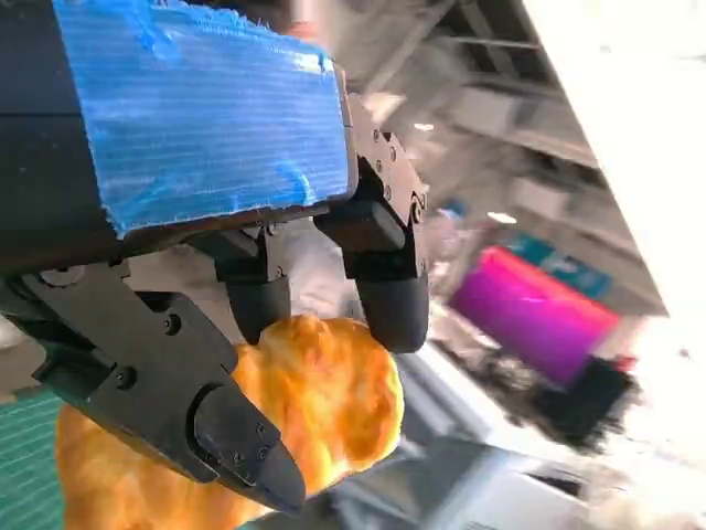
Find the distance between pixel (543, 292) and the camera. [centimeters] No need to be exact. Close to 135 centimeters.
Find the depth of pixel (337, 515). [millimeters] 1406 millimeters.
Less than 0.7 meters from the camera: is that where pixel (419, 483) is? No
